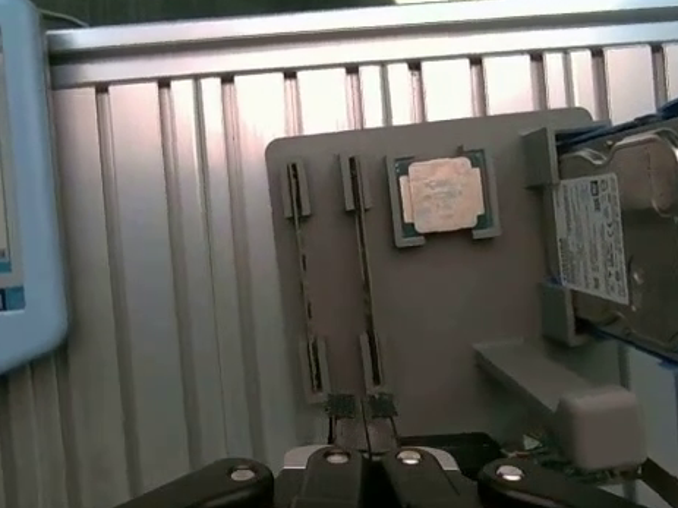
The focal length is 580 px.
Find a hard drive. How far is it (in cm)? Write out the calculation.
Location: (655, 252)
Edges: (644, 124), (666, 357)
Apparent span = √((666 - 644)² + (357 - 124)²) = 234 px
True span ≈ 10.1 cm
Distance = focal length × true span / apparent span = 580 × 10.1 / 234 = 25.0 cm
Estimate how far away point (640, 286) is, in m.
0.256
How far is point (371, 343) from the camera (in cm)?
34.7
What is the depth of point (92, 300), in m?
0.362
